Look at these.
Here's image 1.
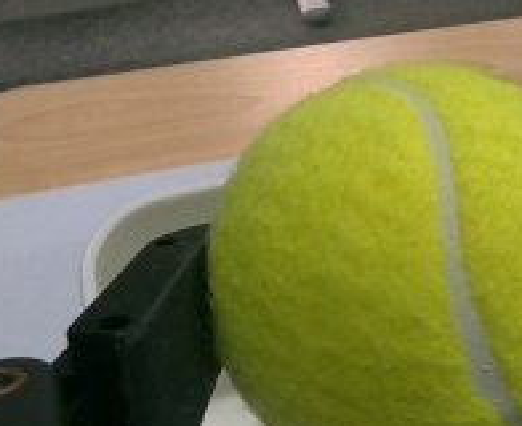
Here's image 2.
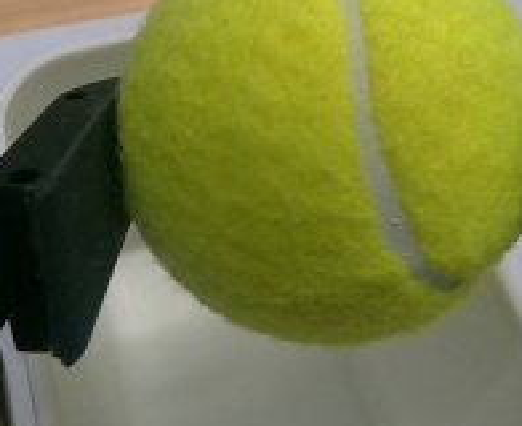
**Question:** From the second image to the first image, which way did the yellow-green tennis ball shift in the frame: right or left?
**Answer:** right

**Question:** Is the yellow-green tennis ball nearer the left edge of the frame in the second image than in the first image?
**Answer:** yes

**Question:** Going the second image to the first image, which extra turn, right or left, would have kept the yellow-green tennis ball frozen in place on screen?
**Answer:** right

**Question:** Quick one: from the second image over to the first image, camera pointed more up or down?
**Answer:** up

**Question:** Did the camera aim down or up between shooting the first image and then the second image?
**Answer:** down

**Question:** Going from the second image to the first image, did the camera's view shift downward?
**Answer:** no

